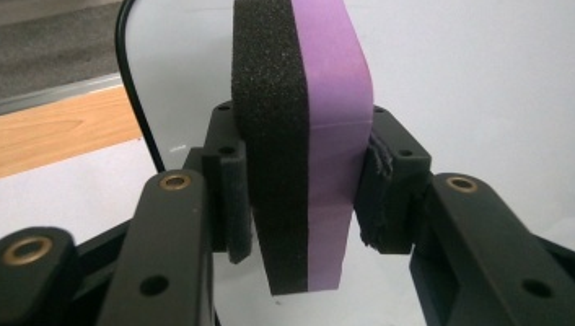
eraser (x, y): <300, 131>
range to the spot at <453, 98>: 20.6cm
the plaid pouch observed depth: not found
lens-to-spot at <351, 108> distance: 8.7cm
